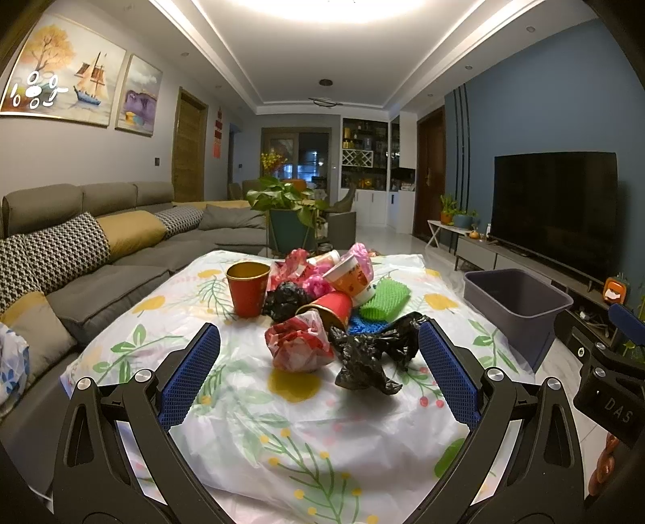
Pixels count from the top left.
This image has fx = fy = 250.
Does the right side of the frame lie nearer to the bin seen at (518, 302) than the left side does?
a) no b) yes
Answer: b)
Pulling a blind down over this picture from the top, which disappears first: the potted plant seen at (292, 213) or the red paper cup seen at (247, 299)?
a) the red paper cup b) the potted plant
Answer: b)
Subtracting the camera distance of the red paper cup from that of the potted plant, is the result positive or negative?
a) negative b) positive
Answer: b)
